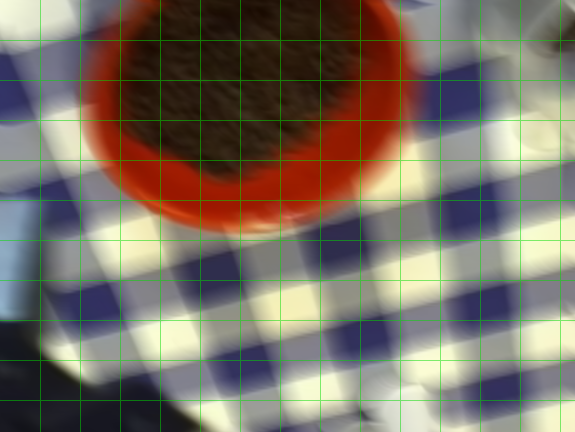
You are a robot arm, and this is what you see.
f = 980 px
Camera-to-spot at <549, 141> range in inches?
23.4 inches.

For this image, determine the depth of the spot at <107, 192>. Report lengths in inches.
22.5 inches.

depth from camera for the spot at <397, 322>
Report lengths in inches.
26.5 inches.

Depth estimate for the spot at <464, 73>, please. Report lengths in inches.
22.1 inches.

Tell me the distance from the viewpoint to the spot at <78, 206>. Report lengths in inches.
22.6 inches.

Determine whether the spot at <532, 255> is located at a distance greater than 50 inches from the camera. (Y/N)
N.

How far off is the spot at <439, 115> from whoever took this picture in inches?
22.7 inches.

